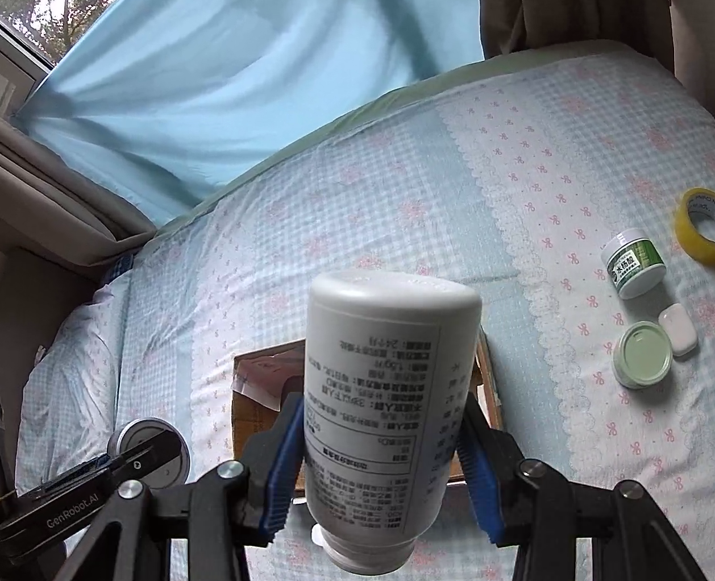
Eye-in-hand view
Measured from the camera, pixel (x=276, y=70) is 76.7 centimetres away.
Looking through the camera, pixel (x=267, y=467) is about 7.5 centimetres away.
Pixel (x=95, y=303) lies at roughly 87.8 centimetres from the camera.
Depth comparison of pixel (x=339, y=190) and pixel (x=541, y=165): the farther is pixel (x=339, y=190).
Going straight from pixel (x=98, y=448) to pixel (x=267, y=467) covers 93.9 centimetres.
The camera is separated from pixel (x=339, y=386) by 7.8 centimetres.
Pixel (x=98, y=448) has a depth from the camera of 64.8 centimetres.
